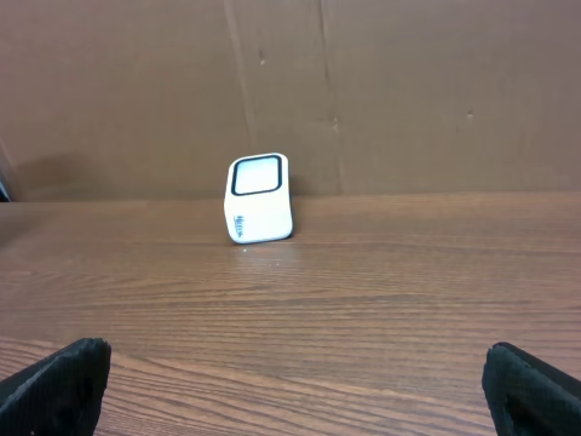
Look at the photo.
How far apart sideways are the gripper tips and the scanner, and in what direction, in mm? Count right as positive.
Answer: -54
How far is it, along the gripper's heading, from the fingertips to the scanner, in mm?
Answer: 412
